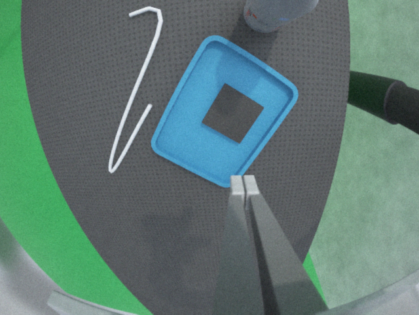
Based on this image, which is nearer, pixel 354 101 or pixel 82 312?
pixel 82 312

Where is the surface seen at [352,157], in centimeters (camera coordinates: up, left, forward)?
(0.1, -64.1, 71.2)

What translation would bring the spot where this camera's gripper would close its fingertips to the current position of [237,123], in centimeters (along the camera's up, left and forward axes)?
(6.6, -2.4, 17.5)

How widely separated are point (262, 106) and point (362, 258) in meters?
0.829

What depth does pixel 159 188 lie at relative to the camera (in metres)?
0.366

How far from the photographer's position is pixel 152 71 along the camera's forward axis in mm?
270

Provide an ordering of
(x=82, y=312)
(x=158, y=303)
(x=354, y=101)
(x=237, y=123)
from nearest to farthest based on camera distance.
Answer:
(x=82, y=312)
(x=237, y=123)
(x=354, y=101)
(x=158, y=303)

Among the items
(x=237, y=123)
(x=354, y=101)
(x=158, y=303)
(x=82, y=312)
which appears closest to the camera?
(x=82, y=312)

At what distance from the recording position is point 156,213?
398 millimetres

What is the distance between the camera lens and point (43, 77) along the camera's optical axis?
10.62 inches

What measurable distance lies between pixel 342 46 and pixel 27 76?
61.1cm

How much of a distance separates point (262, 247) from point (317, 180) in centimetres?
34.1

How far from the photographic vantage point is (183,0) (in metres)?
0.218

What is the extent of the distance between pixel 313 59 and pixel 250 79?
0.357 feet

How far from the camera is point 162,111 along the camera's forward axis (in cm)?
29.8

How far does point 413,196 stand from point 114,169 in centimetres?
80.6

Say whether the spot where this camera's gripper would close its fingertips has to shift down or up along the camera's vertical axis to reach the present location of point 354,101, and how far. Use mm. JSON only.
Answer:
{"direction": "up", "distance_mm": 144}

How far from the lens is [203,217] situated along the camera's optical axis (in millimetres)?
396

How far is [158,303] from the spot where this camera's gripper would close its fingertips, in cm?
86.8

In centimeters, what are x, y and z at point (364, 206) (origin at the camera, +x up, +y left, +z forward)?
(-20.5, -64.3, 61.2)

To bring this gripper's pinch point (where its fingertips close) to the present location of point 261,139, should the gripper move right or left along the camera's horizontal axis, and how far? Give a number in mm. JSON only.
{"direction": "right", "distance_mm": 64}

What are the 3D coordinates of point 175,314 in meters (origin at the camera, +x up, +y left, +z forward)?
(-0.768, 0.179, 0.735)

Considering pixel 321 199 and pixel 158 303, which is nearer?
pixel 321 199

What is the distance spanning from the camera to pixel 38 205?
1.733 metres

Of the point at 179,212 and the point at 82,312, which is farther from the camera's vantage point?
the point at 179,212

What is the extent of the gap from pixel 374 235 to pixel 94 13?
1044 millimetres

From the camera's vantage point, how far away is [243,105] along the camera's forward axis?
0.903ft
